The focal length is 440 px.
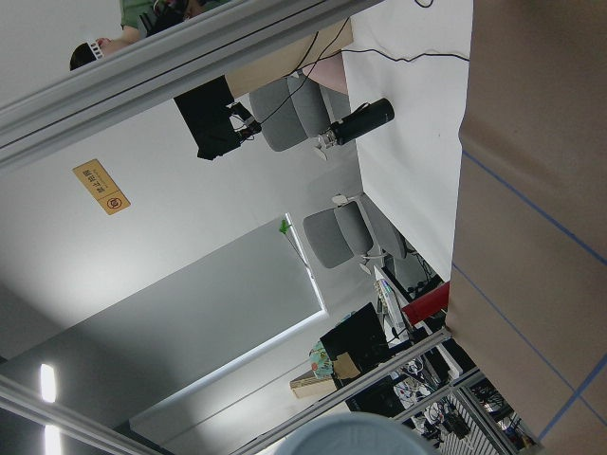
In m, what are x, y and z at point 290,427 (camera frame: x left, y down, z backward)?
(0.044, 0.636, -1.380)

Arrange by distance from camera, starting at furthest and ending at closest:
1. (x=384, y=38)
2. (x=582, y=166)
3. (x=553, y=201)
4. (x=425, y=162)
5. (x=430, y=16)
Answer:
(x=425, y=162) > (x=384, y=38) > (x=430, y=16) > (x=553, y=201) > (x=582, y=166)

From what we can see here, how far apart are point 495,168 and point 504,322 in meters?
0.451

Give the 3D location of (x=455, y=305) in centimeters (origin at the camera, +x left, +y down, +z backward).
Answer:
(-44.4, 23.4, -128.9)

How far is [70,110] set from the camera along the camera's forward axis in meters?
0.454

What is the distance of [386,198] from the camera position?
66.23 inches

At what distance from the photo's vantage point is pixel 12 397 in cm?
70.4

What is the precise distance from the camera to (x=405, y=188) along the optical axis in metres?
1.475

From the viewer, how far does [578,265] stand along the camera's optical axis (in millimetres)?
714

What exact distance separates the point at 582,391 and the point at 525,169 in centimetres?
50.7

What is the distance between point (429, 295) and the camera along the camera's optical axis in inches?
54.96

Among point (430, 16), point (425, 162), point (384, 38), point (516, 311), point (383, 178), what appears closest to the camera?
point (430, 16)

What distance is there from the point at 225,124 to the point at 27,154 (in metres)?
0.866

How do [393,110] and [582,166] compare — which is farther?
[393,110]

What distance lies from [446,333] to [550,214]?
81.1 cm

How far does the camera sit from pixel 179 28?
0.466m

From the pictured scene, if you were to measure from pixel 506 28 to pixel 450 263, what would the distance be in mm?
945

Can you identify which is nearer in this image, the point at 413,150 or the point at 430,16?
the point at 430,16

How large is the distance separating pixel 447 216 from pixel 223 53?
974 millimetres

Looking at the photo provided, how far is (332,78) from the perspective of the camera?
5.093 ft

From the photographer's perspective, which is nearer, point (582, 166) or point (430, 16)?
point (582, 166)

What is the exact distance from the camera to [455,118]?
1014 millimetres

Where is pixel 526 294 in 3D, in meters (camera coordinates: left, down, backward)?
(-0.457, 0.141, -0.902)
